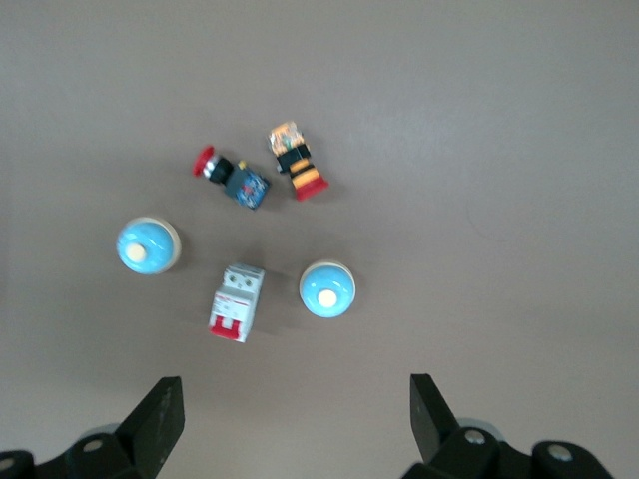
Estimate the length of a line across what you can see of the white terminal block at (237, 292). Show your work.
Real span ≈ 8.0 cm
Edges: (226, 337), (244, 265)
Apparent span = √((244 − 226)² + (337 − 265)²) = 74 px
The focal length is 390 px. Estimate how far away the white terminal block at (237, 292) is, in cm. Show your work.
Distance = focal length × real span ÷ apparent span = 390 × 8.0 ÷ 74 = 42.2 cm
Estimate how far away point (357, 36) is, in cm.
39.1
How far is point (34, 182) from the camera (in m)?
0.437
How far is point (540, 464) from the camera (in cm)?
9.3
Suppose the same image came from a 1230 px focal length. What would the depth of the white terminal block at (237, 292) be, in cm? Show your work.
Distance = focal length × real span ÷ apparent span = 1230 × 8.0 ÷ 74 = 133.0 cm
